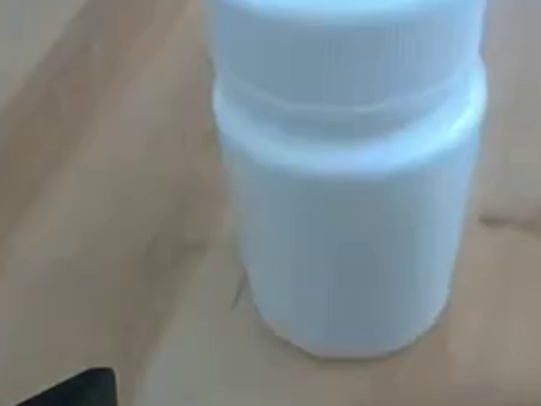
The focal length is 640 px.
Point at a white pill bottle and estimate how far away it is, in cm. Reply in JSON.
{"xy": [344, 22], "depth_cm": 6.7}
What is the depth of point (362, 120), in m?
0.076
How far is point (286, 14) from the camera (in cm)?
6.7
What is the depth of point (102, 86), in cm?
18.1
